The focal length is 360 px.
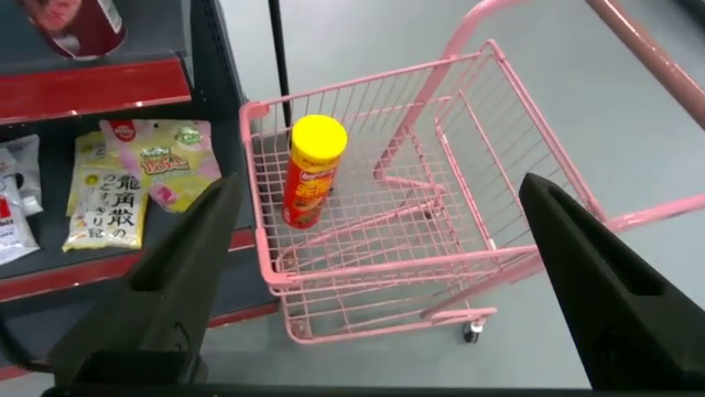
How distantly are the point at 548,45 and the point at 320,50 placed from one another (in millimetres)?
1279

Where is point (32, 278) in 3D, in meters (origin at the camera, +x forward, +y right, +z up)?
(0.649, -0.568, -0.135)

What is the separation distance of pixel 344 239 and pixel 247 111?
2.407ft

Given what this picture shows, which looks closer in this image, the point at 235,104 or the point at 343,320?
the point at 235,104

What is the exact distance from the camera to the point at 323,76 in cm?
158.1

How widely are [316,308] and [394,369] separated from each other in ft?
0.977

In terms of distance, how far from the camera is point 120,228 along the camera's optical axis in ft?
2.199

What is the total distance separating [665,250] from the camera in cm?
133.4

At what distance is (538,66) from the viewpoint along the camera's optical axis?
1.883 meters

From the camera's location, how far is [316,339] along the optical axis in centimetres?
100.7

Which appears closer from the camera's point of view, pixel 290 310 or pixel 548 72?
pixel 290 310

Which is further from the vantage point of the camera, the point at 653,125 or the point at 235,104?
the point at 653,125

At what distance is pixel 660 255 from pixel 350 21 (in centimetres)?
162.0

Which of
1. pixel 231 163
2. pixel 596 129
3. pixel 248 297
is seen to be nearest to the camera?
pixel 231 163

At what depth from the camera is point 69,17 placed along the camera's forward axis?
11.28 inches

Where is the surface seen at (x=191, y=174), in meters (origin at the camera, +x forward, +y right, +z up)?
(0.633, -0.279, 0.048)

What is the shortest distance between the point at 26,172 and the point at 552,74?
2.132 meters

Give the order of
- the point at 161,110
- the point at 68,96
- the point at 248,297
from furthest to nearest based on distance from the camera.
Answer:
the point at 248,297, the point at 161,110, the point at 68,96

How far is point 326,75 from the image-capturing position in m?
1.586

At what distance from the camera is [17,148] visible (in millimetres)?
712

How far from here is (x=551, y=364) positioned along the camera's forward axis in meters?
1.132

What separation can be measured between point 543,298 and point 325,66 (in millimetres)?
1261

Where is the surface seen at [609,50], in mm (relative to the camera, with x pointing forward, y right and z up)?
(2002, 1452, 852)
